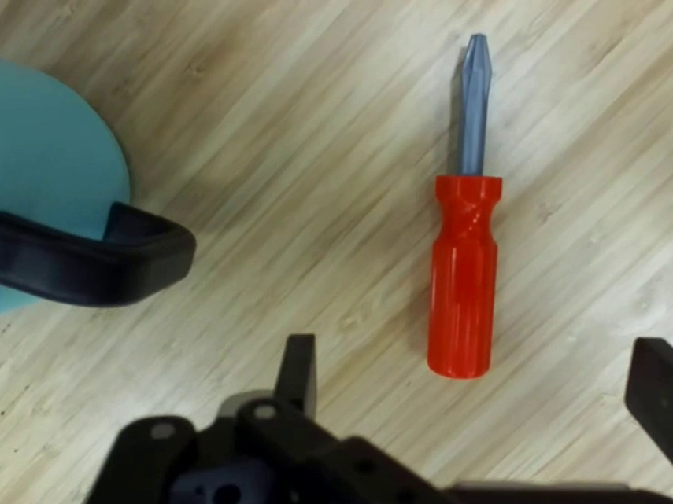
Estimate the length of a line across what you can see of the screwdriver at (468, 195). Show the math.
Actual span: about 13.0 cm
Edge pixels: (458, 379), (477, 34)
Apparent span = sqrt((477 - 458)^2 + (379 - 34)^2) = 346 px
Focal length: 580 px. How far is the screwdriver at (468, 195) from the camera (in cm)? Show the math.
Depth = focal length * actual span / apparent span = 580 * 13.0 / 346 = 21.8 cm
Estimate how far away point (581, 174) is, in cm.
23.1
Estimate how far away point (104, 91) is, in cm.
22.7
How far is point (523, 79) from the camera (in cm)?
22.4
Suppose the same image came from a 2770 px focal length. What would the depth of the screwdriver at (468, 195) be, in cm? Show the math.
Depth = focal length * actual span / apparent span = 2770 * 13.0 / 346 = 104.1 cm
